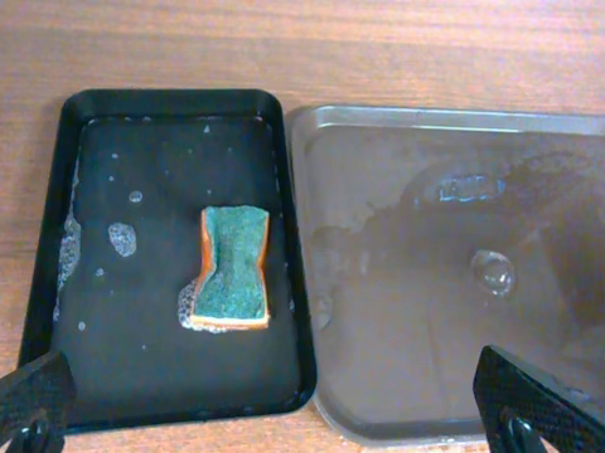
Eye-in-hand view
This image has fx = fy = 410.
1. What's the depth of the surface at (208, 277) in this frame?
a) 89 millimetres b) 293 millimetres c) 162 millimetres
b) 293 millimetres
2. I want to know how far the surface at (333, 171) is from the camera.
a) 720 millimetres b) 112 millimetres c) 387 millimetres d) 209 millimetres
c) 387 millimetres
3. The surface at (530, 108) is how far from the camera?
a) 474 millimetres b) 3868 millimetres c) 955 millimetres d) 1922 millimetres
a) 474 millimetres
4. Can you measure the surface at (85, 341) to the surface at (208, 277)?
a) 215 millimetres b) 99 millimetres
b) 99 millimetres
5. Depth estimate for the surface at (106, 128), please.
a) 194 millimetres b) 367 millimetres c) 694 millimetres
b) 367 millimetres
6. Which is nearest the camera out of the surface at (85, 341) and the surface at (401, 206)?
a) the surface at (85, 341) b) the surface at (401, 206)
a) the surface at (85, 341)
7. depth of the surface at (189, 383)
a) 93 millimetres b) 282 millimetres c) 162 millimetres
b) 282 millimetres
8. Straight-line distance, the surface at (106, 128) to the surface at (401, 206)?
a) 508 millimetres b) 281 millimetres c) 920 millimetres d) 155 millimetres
b) 281 millimetres
